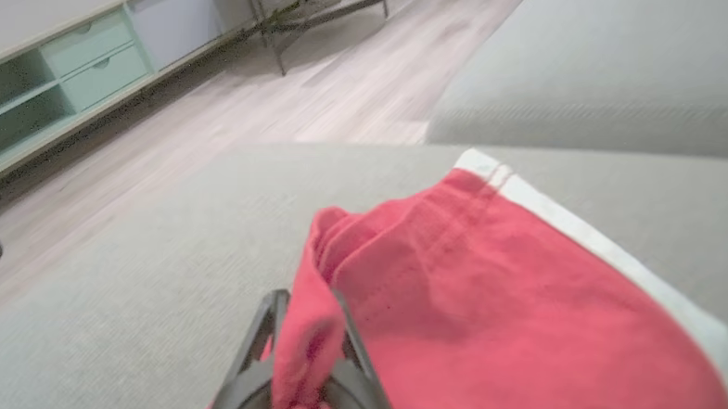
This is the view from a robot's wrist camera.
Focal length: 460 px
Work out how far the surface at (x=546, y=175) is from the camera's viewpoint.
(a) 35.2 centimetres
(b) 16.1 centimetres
a
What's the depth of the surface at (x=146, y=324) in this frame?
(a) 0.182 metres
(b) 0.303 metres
b
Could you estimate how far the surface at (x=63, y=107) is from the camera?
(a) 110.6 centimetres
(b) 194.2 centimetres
b
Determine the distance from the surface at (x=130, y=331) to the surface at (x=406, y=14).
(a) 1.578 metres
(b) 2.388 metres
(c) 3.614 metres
b
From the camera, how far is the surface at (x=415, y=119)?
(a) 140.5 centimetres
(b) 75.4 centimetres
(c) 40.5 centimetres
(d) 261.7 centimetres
a
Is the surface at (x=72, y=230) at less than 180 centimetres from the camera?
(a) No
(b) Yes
b
